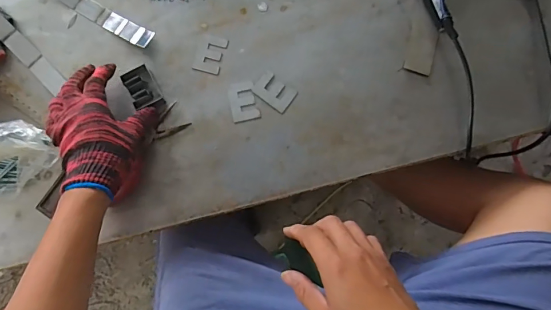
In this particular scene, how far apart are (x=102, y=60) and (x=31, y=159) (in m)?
0.162

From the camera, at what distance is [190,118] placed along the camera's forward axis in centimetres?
53.5

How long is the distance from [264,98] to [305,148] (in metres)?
0.089

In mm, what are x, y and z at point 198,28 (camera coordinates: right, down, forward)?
(-110, -181, 550)

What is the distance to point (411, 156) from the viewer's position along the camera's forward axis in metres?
0.553

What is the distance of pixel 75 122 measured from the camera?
446mm

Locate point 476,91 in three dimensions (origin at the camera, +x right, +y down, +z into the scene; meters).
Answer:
(0.271, -0.089, 0.563)

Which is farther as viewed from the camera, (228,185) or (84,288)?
(228,185)

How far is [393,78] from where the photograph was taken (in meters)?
0.566

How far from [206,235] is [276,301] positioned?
0.153 meters

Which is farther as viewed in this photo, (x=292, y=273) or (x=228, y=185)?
(x=228, y=185)

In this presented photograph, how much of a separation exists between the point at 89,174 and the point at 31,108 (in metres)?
0.179

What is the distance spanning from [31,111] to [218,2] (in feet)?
0.975

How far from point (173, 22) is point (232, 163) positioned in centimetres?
21.9

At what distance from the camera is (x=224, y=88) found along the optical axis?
21.34 inches

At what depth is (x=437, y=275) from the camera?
0.552 metres

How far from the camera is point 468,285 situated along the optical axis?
52.3 centimetres

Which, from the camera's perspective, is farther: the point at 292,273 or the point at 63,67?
the point at 63,67

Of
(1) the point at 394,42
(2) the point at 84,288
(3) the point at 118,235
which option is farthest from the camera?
(1) the point at 394,42

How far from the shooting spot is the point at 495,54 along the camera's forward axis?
1.849ft

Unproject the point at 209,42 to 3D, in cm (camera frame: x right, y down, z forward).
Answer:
(-9.4, -15.9, 54.8)

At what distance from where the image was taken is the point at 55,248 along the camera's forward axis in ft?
1.260

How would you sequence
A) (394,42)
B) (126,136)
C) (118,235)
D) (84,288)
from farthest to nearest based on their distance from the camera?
(394,42)
(118,235)
(126,136)
(84,288)
